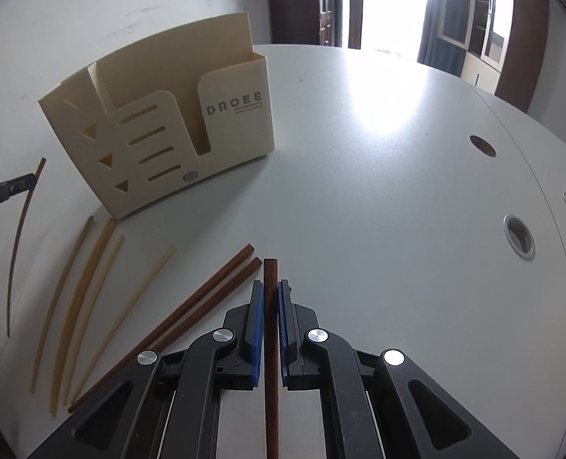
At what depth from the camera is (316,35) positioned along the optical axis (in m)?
1.555

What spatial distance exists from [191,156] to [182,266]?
103 mm

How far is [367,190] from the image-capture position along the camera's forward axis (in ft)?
0.743

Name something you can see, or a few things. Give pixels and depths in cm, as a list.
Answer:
- holder (165, 132): 18.0 cm
- grey-white table (394, 211): 21.0 cm

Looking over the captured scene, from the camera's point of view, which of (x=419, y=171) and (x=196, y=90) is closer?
(x=196, y=90)

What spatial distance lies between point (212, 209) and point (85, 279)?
0.148 meters

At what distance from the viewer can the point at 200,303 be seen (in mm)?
167

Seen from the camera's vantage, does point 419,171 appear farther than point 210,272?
Yes

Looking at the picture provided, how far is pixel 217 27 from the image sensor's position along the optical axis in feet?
0.514

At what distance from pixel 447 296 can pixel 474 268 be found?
47 millimetres

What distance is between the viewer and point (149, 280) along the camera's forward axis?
0.588ft

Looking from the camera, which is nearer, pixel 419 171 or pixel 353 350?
pixel 353 350

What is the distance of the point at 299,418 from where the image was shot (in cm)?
11.9

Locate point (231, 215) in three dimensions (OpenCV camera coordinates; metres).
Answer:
(-0.046, -0.012, 0.215)

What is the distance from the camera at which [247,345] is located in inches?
2.91

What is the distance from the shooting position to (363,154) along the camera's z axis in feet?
0.852

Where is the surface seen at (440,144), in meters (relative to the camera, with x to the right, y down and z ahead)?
(0.224, -0.121, 0.277)

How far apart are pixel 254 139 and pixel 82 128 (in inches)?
6.52
